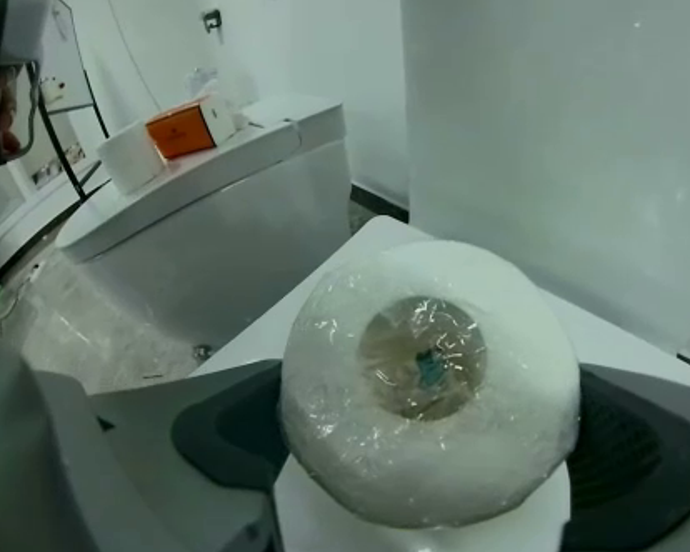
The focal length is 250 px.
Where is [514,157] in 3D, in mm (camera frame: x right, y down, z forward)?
(130, -93, 153)

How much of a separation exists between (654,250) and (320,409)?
0.236 metres

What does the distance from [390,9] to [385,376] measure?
0.773 meters

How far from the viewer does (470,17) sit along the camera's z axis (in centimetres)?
10.6

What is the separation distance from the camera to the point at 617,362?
0.373 feet

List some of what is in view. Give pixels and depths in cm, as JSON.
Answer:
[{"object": "toilet tank", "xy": [637, 94], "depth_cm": 5.6}, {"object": "plastic-wrapped toilet paper roll", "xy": [427, 381], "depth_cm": 6.9}]

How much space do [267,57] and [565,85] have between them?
57.43 inches

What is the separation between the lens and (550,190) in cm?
14.5

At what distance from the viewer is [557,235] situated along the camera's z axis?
16.2 centimetres

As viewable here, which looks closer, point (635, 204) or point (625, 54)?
point (625, 54)

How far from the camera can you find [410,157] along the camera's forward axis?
248 mm

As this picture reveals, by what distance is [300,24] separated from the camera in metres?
0.706

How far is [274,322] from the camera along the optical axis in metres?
0.232

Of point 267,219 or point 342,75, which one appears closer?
point 267,219

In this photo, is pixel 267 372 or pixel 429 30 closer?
pixel 267 372

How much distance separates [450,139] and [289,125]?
0.362 m

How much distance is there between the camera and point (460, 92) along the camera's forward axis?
154 millimetres

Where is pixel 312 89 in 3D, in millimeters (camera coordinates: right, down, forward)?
(-176, -752, 898)
